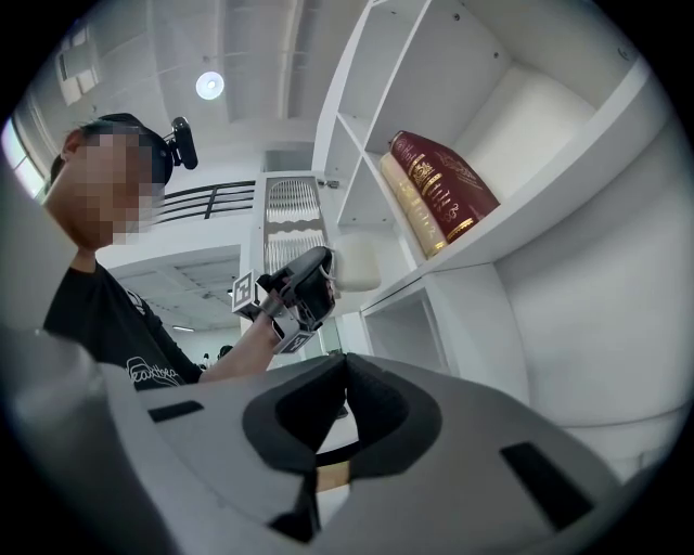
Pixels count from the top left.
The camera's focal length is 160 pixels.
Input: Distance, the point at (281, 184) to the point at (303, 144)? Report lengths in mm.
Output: 3191
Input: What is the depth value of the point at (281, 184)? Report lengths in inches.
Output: 23
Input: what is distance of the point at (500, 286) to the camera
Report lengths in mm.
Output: 269
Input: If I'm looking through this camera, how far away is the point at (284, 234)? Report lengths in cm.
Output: 51
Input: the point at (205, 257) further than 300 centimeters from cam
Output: no
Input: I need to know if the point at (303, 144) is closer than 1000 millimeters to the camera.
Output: no
